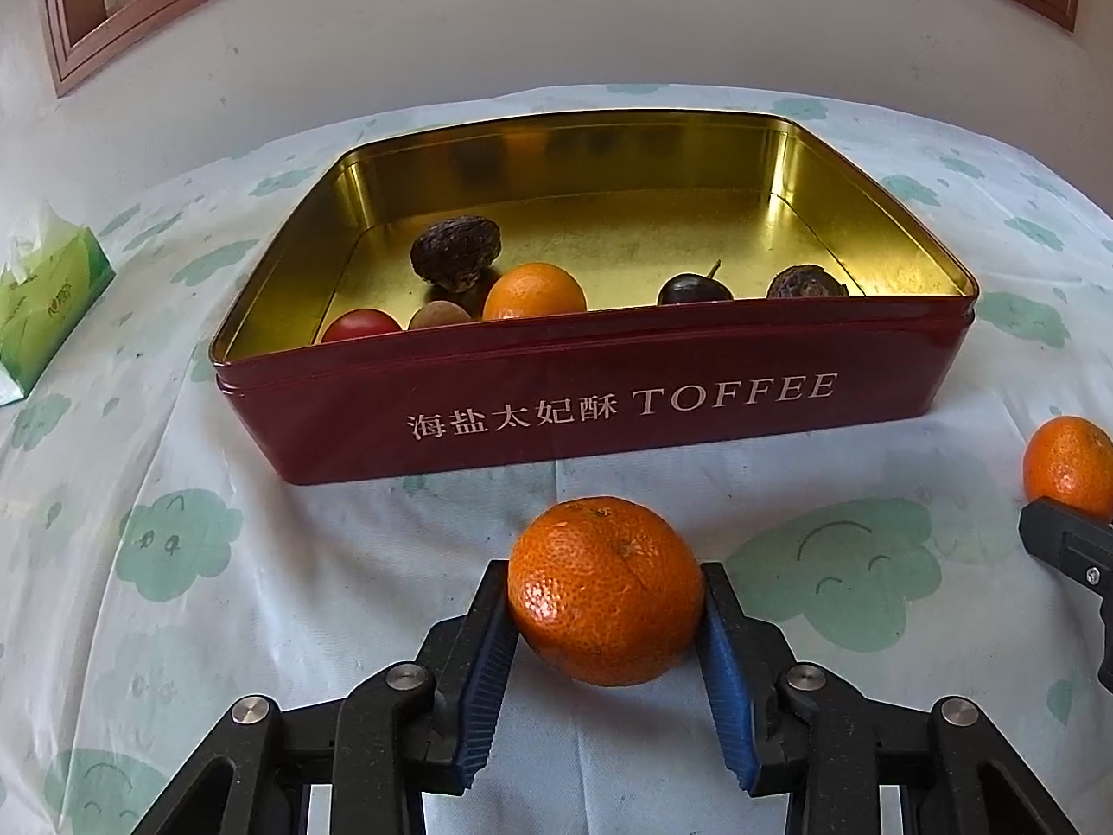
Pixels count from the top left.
If the camera had to face the red fruit located at (363, 321) squarely, which way would it rotate, right or left?
1. left
2. right
1. left
Viewed from the camera, which direction does the red fruit located at (363, 321) move if it trades places with the orange located at (607, 587): left or right?
1. right
2. left
1. right
After a quarter turn clockwise of the image, which of the red fruit located at (363, 321) or the orange located at (607, 587) lies closer to the right edge?
1. the red fruit
2. the orange
1. the red fruit
Would `dist(the orange located at (607, 587)) > dist(the dark wrinkled fruit located at (459, 248))` evaluate to true, with dist measured from the camera?
1. no
2. yes
1. no
Were the two exactly the same model, which would appear bigger in this gripper's view, the orange located at (607, 587) or the dark wrinkled fruit located at (459, 248)?
1. the dark wrinkled fruit
2. the orange
2. the orange
